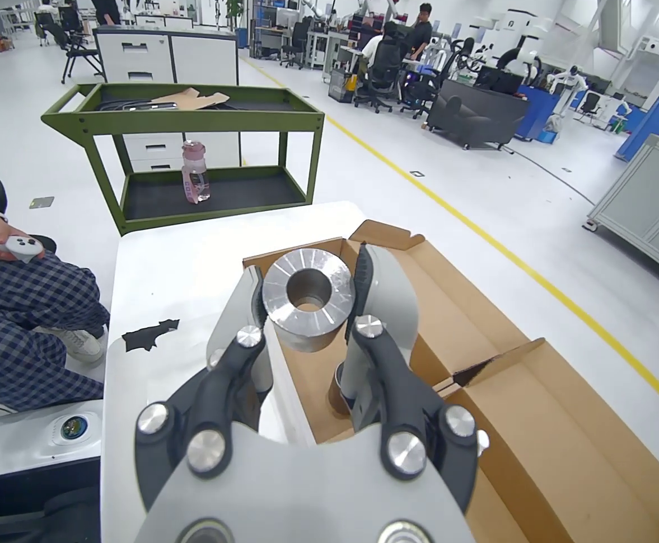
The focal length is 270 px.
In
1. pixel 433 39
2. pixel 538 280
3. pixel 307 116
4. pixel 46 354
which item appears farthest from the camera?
pixel 433 39

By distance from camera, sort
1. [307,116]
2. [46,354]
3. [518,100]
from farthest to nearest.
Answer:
[518,100]
[307,116]
[46,354]

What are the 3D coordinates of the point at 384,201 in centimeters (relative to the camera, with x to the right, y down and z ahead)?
(40.4, -53.4, 202.7)

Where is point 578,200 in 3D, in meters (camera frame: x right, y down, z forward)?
(2.502, -0.715, 2.616)

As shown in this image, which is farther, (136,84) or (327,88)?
(327,88)

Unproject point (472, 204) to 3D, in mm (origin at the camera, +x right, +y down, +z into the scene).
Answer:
(1166, -555, 2196)

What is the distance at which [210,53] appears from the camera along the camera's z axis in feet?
4.63

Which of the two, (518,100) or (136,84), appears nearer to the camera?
(136,84)

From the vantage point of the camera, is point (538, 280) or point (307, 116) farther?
point (538, 280)

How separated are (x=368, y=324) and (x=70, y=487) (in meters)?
0.80

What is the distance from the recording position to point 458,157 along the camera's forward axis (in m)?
2.97

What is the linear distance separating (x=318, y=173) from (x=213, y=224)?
5.759ft

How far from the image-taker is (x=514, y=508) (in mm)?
312

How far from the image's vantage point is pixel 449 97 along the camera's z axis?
10.266 feet

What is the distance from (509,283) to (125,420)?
180.7cm

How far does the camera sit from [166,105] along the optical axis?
0.79 metres

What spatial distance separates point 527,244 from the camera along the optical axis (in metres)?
1.89

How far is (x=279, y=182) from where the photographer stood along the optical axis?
1.17 meters

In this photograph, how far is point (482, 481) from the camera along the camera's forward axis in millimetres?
340

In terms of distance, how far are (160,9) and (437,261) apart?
5.60 metres

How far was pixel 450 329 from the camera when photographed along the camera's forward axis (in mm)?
472

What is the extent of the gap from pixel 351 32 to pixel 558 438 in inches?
223.76

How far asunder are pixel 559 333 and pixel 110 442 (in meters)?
1.78
